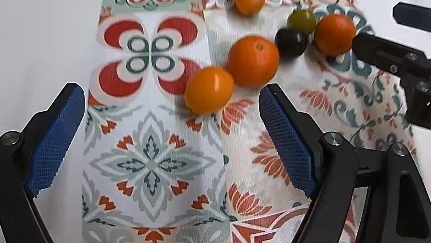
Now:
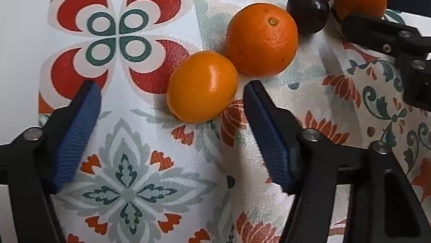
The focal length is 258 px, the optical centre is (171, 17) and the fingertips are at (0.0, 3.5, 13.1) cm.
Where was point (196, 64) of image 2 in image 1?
[205, 74]
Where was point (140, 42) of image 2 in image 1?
[167, 59]
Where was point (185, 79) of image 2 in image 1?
[197, 84]
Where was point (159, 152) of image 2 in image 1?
[176, 135]
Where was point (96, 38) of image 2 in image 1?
[134, 55]
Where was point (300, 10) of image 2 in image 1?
[285, 41]
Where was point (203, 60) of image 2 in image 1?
[210, 71]
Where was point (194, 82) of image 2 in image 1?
[203, 85]
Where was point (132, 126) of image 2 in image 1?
[158, 117]
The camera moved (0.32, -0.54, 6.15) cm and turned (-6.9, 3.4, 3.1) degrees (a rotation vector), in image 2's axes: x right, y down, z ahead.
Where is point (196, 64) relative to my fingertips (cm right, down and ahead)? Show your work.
In image 1: (205, 74)
Lens distortion: small
Without the rotation = (205, 74) rotated by (6.9, -3.4, -3.1) degrees = (191, 40)
Disparity in y = 40 - 64 = -24 px
Pixels from centre = 40 - 17 = 23 px
Depth = (focal length × move down - pixels from centre × move ahead) / disparity = (258 × (-0.54) - 23 × 6.15) / (-24) = (-139.32 - 141.45) / (-24) = -280.77 / (-24) = 11.7 cm
Right of the camera = (x - centre x) × depth / focal length = (196 - 171) × 11.7 / 258 = 1.1 cm
Down from the camera = (y - centre y) × depth / focal length = (64 - 17) × 11.7 / 258 = 2.1 cm
From the fingertips = (right, down, depth) - fingertips = (1.1, 2.1, 11.7) - (0.0, 3.5, 13.1) = (1.1, -1.4, -1.4) cm
Would closing now pinch that exact spot? maybe
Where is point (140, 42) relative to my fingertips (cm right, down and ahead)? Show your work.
In image 1: (167, 59)
Lens distortion: small
Without the rotation = (167, 59) rotated by (6.9, -3.4, -3.1) degrees = (153, 28)
Disparity in y = 28 - 42 = -14 px
Pixels from centre = 28 - 17 = 11 px
Depth = (focal length × move down - pixels from centre × move ahead) / disparity = (258 × (-0.54) - 11 × 6.15) / (-14) = (-139.32 - 67.65) / (-14) = -206.97 / (-14) = 14.8 cm
Right of the camera = (x - centre x) × depth / focal length = (140 - 171) × 14.8 / 258 = -1.8 cm
Down from the camera = (y - centre y) × depth / focal length = (42 - 17) × 14.8 / 258 = 1.4 cm
From the fingertips = (right, down, depth) - fingertips = (-1.8, 1.4, 14.8) - (0.0, 3.5, 13.1) = (-1.8, -2.1, 1.7) cm
Would closing now pinch that exact spot? no
